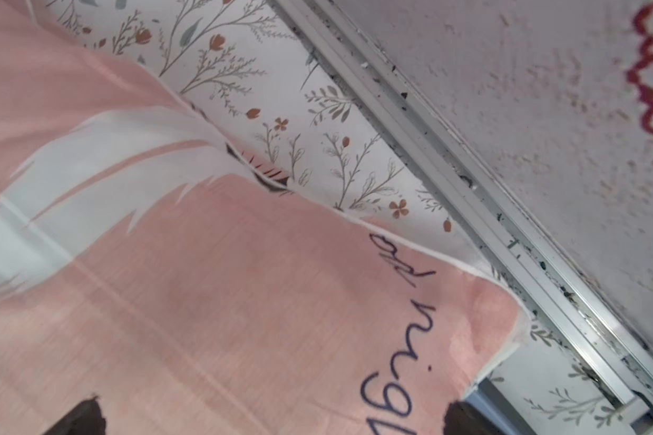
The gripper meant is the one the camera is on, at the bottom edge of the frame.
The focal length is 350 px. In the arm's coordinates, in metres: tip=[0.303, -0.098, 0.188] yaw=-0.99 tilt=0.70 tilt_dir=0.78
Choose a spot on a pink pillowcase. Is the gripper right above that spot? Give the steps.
Pink pillowcase: at (35, 247)
Spot straight below the gripper: (298, 384)
Gap right in the picture ≈ -0.109 m
Gap up in the picture ≈ 0.051 m
Picture right, in the arm's axes = (cos(yaw), sin(yaw)) = (cos(-0.99), sin(-0.99)) = (0.549, -0.836)
Picture up, in the arm's axes = (-sin(yaw), cos(yaw)) = (0.836, 0.549)
Move = gap right × picture right + gap up × picture up = -0.109 × (0.549, -0.836) + 0.051 × (0.836, 0.549) = (-0.017, 0.119) m
New position = tip + move = (0.303, -0.098) + (-0.017, 0.119) = (0.286, 0.021) m
Distance to move = √((-0.017)² + 0.119²) = 0.120 m
Lined up (within 0.02 m)? 0.120 ≥ 0.02, so no
